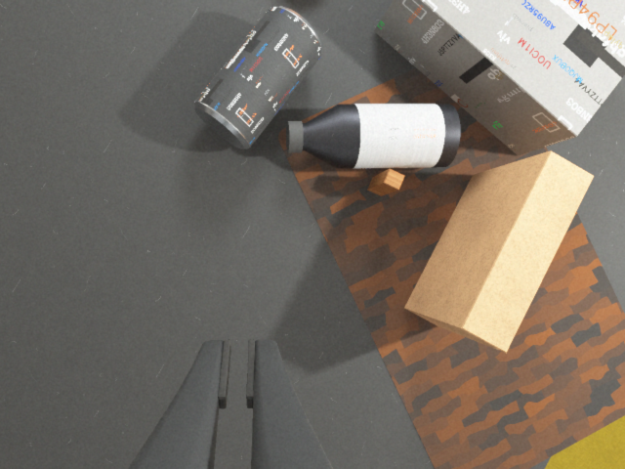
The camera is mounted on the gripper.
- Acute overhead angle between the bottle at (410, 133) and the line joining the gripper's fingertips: 1 degree
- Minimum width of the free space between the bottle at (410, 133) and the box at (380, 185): 5 millimetres
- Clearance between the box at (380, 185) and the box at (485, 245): 76 millimetres
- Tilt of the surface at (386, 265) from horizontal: 0 degrees
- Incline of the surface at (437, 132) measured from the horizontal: 7 degrees
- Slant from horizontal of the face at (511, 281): 0 degrees
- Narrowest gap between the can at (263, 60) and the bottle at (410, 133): 13 millimetres
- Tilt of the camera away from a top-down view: 10 degrees
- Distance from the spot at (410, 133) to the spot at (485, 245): 120 millimetres
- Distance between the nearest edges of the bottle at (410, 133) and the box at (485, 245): 39 millimetres
